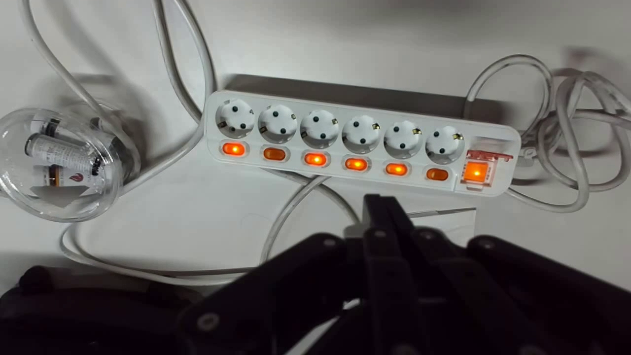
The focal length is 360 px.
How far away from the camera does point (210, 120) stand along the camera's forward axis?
0.359m

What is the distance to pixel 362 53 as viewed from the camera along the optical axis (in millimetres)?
373

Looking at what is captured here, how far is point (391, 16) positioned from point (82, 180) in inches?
14.29

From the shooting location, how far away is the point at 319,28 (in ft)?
1.185

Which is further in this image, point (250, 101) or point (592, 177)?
point (592, 177)

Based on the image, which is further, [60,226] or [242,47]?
[60,226]

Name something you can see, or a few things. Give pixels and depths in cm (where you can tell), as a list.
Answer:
- end rocker (233, 149): 37.0 cm
- cable coil (576, 148)
- power strip (336, 157): 36.9 cm
- clear round container (93, 200)
- large switch (477, 171): 37.1 cm

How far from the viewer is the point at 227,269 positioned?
1.611 feet

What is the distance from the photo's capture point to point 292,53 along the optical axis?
372 mm

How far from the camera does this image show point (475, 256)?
122 mm

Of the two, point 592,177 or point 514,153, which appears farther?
point 592,177

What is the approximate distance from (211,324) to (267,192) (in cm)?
35.9

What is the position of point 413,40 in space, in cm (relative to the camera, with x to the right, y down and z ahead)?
(9.8, -14.1, 36.7)

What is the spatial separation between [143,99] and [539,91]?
1.401 feet

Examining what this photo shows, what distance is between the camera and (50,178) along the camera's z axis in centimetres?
37.2

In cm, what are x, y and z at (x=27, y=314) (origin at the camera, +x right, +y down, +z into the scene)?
(-34.3, 16.1, 43.0)

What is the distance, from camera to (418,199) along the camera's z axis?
0.448 meters

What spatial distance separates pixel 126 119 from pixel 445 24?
1.154ft
